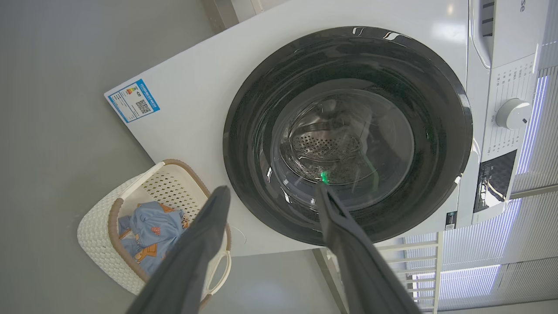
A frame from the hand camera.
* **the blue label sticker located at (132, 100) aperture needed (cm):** 6.4
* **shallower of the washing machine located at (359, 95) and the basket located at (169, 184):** washing machine
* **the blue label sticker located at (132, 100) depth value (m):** 0.433
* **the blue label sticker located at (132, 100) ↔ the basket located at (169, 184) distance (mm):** 195
